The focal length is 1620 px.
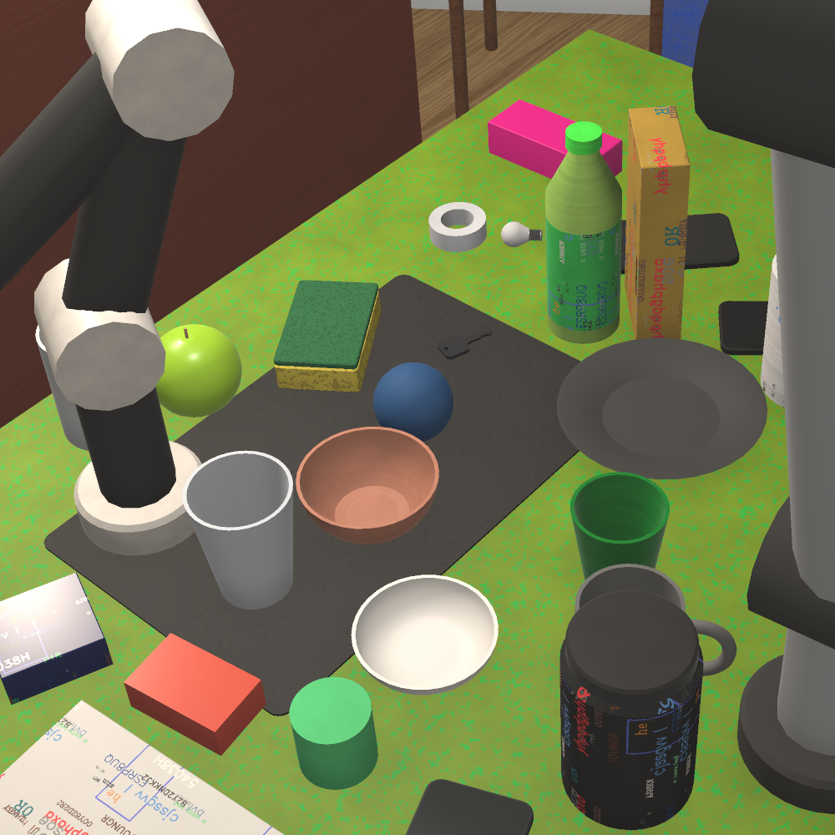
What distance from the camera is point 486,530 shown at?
4.184ft

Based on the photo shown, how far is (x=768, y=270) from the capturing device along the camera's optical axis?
58.73 inches

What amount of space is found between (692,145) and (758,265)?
20.5 cm

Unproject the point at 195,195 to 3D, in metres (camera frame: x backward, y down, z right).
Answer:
(-1.889, -0.259, -0.259)

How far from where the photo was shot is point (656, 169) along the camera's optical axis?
4.250ft

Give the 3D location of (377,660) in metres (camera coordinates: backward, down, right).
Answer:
(-1.177, 0.177, -0.029)

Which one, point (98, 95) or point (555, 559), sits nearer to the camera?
point (98, 95)

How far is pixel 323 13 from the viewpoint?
1919mm

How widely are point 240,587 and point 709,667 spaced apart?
1.146 ft

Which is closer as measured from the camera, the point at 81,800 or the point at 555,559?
the point at 81,800

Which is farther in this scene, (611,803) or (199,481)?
(199,481)

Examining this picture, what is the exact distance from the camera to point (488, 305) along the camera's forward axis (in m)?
1.483

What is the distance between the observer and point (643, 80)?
174.2 cm

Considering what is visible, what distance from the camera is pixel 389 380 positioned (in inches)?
51.98

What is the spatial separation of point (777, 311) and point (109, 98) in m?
0.561

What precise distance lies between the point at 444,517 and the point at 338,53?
0.866 meters

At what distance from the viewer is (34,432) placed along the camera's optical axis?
1398 mm
